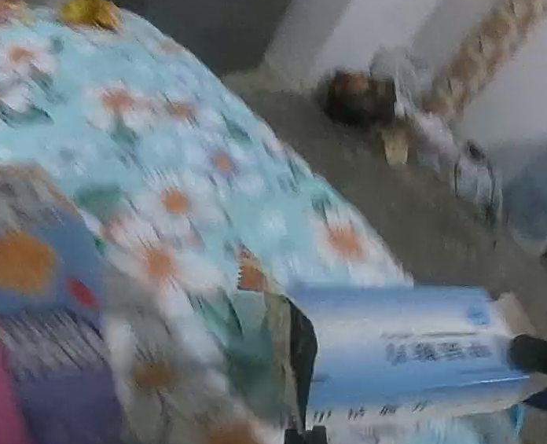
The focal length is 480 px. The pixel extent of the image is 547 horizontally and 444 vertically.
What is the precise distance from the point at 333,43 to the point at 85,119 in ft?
4.549

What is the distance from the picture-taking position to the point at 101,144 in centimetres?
32.1

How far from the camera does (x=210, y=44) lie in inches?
51.96

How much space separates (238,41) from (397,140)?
0.607 meters

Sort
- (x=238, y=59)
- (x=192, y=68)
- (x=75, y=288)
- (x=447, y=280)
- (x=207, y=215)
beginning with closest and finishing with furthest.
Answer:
(x=75, y=288) → (x=207, y=215) → (x=192, y=68) → (x=447, y=280) → (x=238, y=59)

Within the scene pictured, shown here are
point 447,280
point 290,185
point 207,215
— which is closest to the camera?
point 207,215

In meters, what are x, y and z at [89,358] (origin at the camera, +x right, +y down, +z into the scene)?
(-0.061, 0.043, 0.147)

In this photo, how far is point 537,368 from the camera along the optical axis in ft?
0.631

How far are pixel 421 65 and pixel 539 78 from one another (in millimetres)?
466

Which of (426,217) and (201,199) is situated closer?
(201,199)

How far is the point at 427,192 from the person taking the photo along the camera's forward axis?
1509 millimetres

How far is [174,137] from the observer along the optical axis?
0.355 meters

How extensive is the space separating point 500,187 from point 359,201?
701mm

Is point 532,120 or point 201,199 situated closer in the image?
point 201,199

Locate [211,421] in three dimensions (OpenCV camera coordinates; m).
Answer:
(-0.030, 0.091, 0.210)

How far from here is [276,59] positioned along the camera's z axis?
5.427ft

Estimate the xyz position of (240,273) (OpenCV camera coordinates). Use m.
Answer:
(-0.020, 0.030, 0.283)

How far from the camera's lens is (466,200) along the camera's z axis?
160.2cm

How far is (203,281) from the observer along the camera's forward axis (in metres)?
0.271

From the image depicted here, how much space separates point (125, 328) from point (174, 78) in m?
0.259

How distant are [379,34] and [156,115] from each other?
5.100 ft

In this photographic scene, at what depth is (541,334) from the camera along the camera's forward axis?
1.276 metres

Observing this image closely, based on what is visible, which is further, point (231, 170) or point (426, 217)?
point (426, 217)
